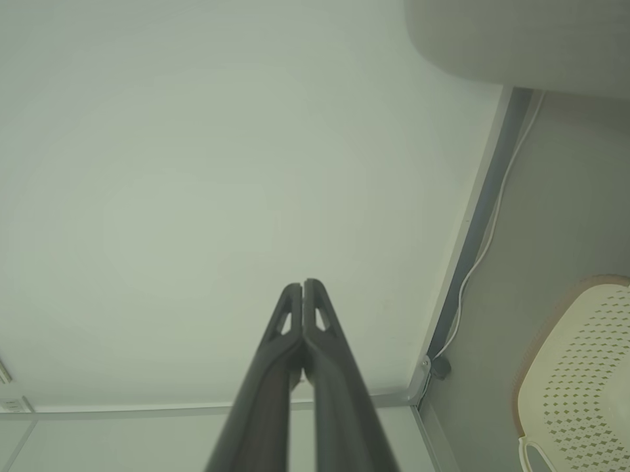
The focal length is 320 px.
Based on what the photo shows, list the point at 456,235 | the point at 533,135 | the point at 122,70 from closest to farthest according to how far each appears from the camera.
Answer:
1. the point at 122,70
2. the point at 533,135
3. the point at 456,235

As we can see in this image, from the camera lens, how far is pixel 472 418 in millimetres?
836

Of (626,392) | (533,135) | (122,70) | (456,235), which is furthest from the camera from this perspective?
(456,235)

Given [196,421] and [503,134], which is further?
[196,421]

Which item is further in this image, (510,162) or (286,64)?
(510,162)

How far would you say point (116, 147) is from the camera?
62.4cm

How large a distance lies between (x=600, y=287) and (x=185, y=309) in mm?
813

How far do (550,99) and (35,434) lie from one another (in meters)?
1.561

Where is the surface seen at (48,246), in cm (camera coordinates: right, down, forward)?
(-60.2, 2.1, 69.2)

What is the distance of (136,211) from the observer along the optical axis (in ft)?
2.252

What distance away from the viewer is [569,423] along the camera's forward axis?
46.6 centimetres

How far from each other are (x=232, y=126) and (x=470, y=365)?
32.67 inches

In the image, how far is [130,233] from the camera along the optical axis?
0.705 meters

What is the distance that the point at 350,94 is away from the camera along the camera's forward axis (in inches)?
25.39

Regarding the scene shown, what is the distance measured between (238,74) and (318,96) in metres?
0.152

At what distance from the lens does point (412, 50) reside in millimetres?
624

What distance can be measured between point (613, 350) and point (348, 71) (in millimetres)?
615

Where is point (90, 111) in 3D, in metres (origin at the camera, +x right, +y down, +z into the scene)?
(-0.417, -0.233, 0.590)

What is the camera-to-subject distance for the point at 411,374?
105.5cm

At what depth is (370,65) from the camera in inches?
24.70

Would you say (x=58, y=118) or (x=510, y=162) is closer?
(x=58, y=118)

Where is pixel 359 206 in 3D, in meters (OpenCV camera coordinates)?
(0.098, -0.067, 0.755)

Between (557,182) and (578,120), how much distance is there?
10.8 centimetres
